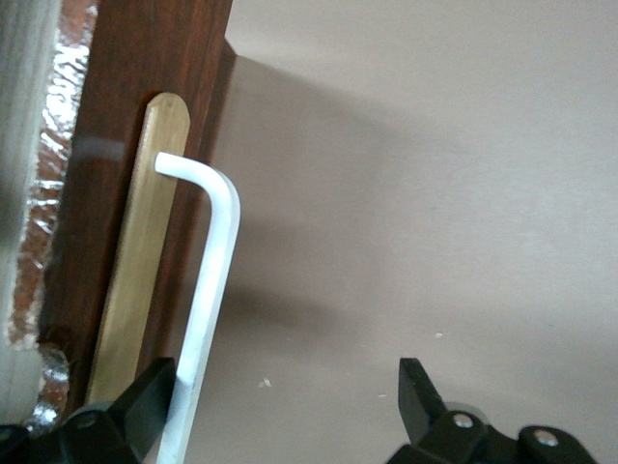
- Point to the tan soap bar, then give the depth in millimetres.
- No tan soap bar visible.
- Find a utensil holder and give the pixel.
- Utensil holder not visible.
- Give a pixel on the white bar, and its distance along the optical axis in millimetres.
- 208,290, 133 mm
